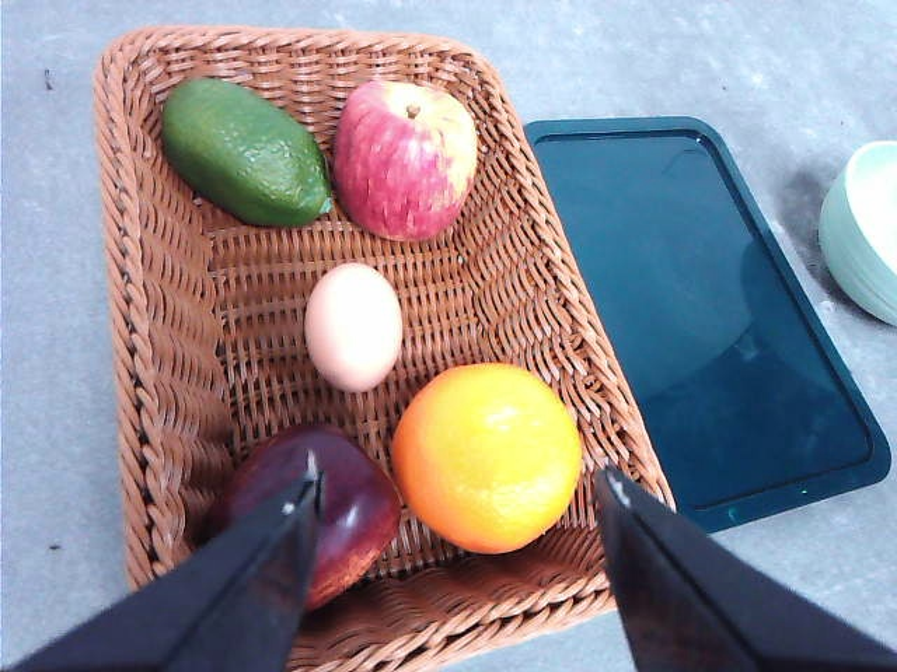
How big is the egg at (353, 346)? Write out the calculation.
True size ≈ 5.8 cm
Edge pixels: (353, 263), (353, 391)
Size in pixels = 391 - 263 = 128 px
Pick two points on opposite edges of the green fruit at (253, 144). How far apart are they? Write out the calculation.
True size ≈ 5.4 cm
Edge pixels: (218, 204), (277, 106)
Size in pixels = sqrt((277 - 218)^2 + (204 - 106)^2) = 114 px
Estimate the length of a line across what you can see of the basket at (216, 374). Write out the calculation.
True size ≈ 19.6 cm
Edge pixels: (115, 359), (600, 326)
Size in pixels = sqrt((600 - 115)^2 + (359 - 326)^2) = 486 px
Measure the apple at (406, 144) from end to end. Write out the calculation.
True size ≈ 7.4 cm
Edge pixels: (388, 236), (419, 85)
Size in pixels = sqrt((419 - 388)^2 + (236 - 85)^2) = 154 px
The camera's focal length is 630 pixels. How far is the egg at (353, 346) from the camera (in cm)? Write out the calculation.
Depth = focal length * true size / size in pixels = 630 * 5.8 / 128 = 28.5 cm
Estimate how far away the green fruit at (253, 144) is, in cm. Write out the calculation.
Depth = focal length * true size / size in pixels = 630 * 5.4 / 114 = 29.8 cm
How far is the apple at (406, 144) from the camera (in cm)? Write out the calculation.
Depth = focal length * true size / size in pixels = 630 * 7.4 / 154 = 30.3 cm
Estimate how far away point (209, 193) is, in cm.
30.7
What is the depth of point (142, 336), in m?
0.233
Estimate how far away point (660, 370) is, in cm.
36.4
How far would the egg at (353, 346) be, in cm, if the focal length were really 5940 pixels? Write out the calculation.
Depth = focal length * true size / size in pixels = 5940 * 5.8 / 128 = 269.2 cm
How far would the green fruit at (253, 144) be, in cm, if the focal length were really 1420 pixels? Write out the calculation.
Depth = focal length * true size / size in pixels = 1420 * 5.4 / 114 = 67.3 cm
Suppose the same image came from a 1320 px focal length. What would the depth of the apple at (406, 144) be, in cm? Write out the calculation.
Depth = focal length * true size / size in pixels = 1320 * 7.4 / 154 = 63.4 cm
